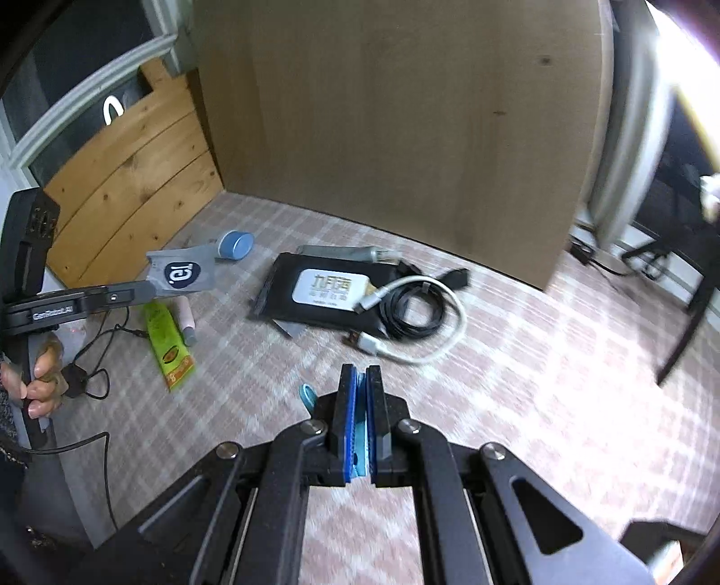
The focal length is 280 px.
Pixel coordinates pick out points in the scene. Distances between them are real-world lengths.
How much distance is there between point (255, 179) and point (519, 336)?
1.370 ft

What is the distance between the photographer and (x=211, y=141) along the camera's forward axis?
40.4cm

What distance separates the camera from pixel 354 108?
225 millimetres

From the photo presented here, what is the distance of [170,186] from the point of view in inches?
15.01

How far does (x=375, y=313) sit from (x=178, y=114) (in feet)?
1.64

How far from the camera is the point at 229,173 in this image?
419 mm

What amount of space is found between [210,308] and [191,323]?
0.03m

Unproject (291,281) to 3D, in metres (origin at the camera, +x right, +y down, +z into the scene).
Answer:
(-0.069, -0.018, 0.269)

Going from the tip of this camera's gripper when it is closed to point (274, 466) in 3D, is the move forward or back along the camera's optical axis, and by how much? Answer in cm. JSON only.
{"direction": "back", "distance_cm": 6.9}

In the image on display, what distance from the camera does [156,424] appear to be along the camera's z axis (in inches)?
8.61

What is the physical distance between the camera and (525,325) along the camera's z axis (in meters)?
0.22

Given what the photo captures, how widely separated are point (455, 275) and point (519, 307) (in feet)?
0.23

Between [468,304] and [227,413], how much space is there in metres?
0.24

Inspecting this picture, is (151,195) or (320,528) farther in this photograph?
(151,195)

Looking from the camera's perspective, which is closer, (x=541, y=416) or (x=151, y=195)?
(x=541, y=416)

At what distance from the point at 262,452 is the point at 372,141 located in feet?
0.88

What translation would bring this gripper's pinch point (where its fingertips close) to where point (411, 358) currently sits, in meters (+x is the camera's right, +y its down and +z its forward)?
(0.040, 0.011, 0.090)

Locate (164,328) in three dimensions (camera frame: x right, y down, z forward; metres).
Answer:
(-0.241, 0.035, 0.276)

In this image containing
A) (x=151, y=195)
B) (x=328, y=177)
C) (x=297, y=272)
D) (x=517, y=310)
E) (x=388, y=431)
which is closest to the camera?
(x=388, y=431)

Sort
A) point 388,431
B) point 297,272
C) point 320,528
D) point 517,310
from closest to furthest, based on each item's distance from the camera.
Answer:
point 388,431 < point 320,528 < point 517,310 < point 297,272

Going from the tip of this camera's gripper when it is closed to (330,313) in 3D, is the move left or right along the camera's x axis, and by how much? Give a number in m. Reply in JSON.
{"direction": "left", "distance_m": 0.028}

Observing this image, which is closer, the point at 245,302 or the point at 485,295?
the point at 485,295

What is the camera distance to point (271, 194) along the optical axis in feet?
1.28

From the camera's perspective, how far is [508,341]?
0.21 metres

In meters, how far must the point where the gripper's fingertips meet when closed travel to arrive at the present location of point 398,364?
0.10

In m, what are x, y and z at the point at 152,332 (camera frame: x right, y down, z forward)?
(-0.263, 0.042, 0.274)

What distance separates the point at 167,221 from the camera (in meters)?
0.40
